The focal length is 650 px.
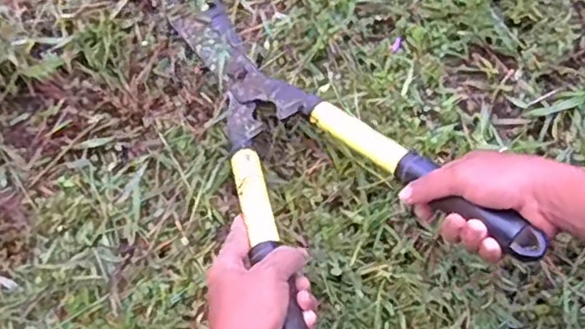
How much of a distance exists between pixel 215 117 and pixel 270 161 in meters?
0.072

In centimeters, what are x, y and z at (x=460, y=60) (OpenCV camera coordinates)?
(17.2, -10.7, 65.6)

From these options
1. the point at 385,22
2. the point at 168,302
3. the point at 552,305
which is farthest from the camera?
the point at 385,22

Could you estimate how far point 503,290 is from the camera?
56.8 cm

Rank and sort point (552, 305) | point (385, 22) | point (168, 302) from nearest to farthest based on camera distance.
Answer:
1. point (552, 305)
2. point (168, 302)
3. point (385, 22)

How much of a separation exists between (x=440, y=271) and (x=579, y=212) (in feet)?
0.613

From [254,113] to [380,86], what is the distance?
0.132 meters

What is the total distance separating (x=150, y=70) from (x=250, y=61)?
0.110 meters

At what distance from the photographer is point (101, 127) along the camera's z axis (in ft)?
2.231

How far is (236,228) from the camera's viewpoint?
1.728 feet

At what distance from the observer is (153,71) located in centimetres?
69.0

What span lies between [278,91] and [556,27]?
0.949 ft

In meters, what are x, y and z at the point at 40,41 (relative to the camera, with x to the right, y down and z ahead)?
(-0.255, -0.125, 0.698)

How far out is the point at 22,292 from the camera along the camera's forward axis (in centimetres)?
63.5

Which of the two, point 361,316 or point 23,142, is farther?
point 23,142

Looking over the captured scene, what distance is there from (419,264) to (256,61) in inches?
10.45

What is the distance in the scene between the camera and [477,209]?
1.534 ft

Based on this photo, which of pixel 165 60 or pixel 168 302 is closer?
pixel 168 302

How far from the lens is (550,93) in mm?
620

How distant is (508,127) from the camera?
24.45 inches

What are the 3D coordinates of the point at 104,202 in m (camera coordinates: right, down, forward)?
(-0.182, 0.038, 0.656)

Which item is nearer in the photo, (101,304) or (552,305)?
(552,305)

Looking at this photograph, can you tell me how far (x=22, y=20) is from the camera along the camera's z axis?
716 mm
